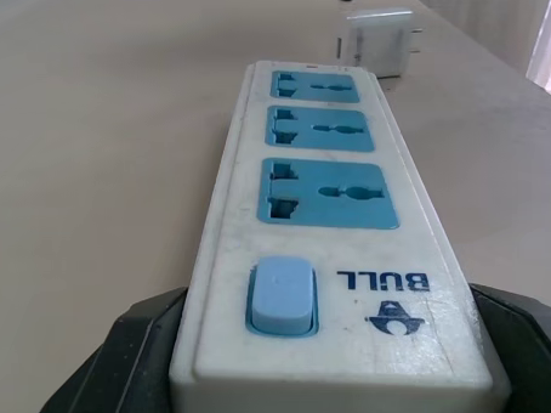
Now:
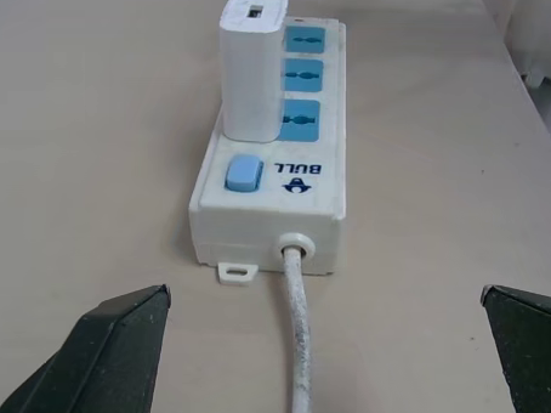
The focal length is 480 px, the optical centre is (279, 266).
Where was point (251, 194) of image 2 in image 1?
[306, 343]
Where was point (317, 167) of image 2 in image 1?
[419, 277]
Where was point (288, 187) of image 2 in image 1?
[378, 323]
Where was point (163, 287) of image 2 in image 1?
on the gripper
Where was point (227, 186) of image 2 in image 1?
[253, 325]
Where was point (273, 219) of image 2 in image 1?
[360, 396]
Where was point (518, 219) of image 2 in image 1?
out of view
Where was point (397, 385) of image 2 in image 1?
out of view
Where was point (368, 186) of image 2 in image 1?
hidden
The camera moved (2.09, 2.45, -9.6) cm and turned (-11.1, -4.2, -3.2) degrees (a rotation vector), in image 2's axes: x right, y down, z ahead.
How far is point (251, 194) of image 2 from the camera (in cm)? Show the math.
In image 1: (306, 343)
Lens distortion: small
Without the rotation = (306, 343) rotated by (11.1, 4.2, 3.2) degrees = (339, 252)
Shift in x = 339 - 251 = 88 px
Pixels from centre = 339 - 279 = 60 px
Depth = (focal length * move right - pixels from centre * move ahead) / shift = (480 * 2.09 - 60 * (-9.6)) / 88 = (1003.2 - (-576)) / 88 = 1579.2 / 88 = 17.9 cm
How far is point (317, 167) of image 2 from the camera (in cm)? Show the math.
In image 1: (419, 277)
Lens distortion: small
Without the rotation = (419, 277) rotated by (11.1, 4.2, 3.2) degrees = (462, 192)
Shift in x = 462 - 317 = 145 px
Pixels from centre = 462 - 279 = 183 px
Depth = (focal length * move right - pixels from centre * move ahead) / shift = (480 * 2.09 - 183 * (-9.6)) / 145 = (1003.2 - (-1756.8)) / 145 = 2760 / 145 = 19.0 cm
